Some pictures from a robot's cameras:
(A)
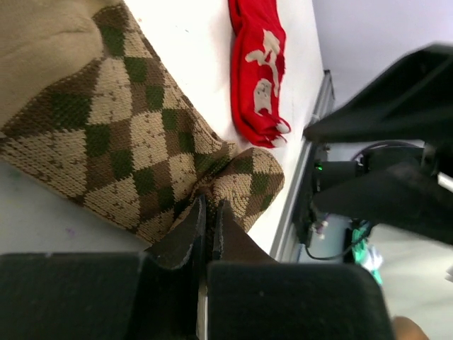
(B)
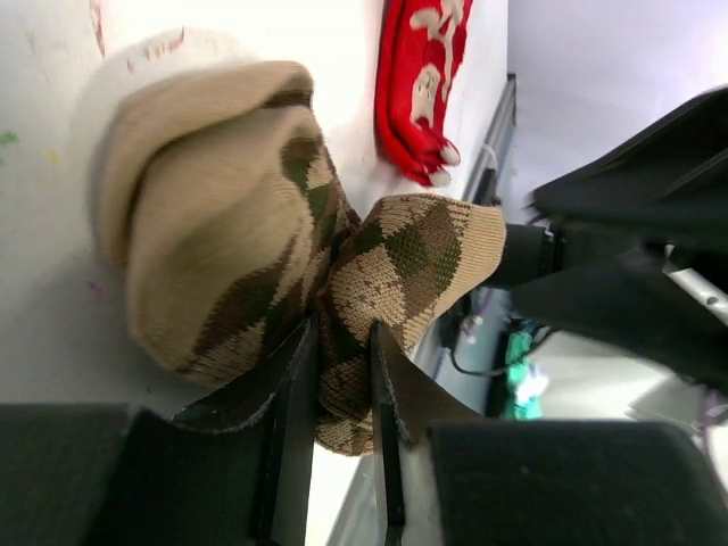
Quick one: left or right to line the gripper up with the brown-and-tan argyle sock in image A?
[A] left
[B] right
[A] left
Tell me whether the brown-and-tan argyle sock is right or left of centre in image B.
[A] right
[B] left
[B] left
